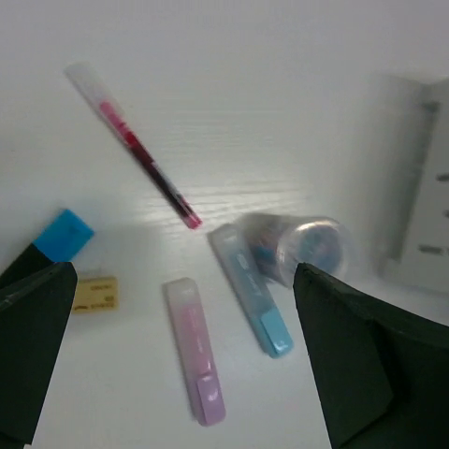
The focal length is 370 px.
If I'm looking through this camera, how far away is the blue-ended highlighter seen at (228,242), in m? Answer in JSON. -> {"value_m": 0.285}
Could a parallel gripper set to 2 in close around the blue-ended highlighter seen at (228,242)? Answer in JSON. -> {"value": true}
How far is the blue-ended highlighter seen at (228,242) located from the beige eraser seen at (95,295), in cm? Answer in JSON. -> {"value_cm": 10.6}
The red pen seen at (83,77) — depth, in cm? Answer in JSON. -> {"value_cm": 25.1}
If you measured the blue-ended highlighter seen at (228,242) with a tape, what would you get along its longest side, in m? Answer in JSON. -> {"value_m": 0.116}
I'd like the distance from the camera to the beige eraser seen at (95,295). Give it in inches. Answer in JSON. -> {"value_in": 9.9}
